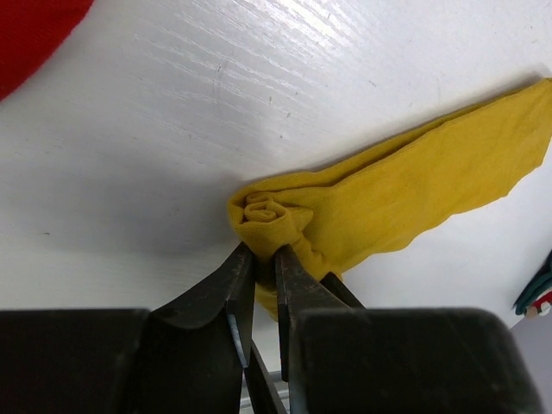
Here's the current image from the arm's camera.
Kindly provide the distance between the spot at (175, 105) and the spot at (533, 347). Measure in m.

Close to 0.740 m.

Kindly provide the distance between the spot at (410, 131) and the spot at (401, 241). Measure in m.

Close to 0.078 m.

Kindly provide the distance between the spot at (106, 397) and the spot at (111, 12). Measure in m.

Close to 0.094 m.

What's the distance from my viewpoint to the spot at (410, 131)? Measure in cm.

Estimated at 16.2 cm.

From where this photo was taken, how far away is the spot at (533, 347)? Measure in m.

Maybe 0.594 m.

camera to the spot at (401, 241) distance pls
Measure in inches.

Somewhere near 8.3 in.

